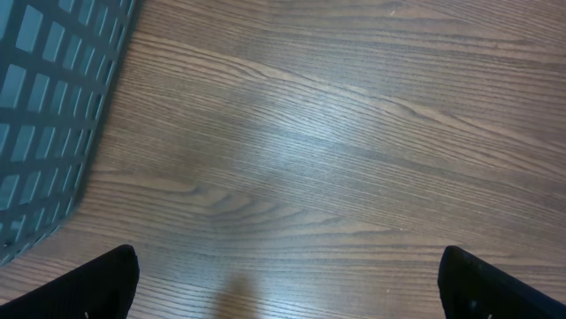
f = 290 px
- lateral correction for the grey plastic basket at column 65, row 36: left
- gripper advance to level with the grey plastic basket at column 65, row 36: 15 cm
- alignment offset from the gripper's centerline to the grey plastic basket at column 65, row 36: left 15 cm and up 6 cm
